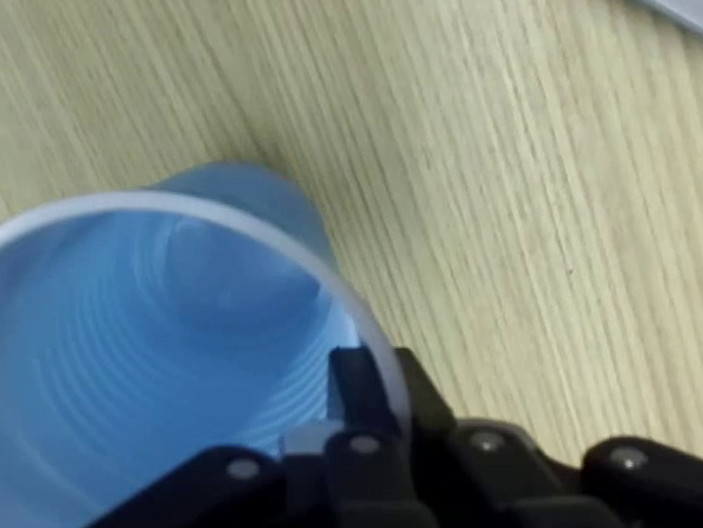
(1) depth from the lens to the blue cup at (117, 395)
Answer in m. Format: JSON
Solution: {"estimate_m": 0.205}
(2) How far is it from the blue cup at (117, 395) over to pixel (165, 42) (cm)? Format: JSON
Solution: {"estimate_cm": 11.7}
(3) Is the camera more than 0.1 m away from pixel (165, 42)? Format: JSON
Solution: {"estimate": true}
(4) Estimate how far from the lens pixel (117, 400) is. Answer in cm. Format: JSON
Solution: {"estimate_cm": 20.4}
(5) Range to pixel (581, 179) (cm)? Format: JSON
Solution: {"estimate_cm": 28.0}
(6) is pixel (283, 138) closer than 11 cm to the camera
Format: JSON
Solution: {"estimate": false}
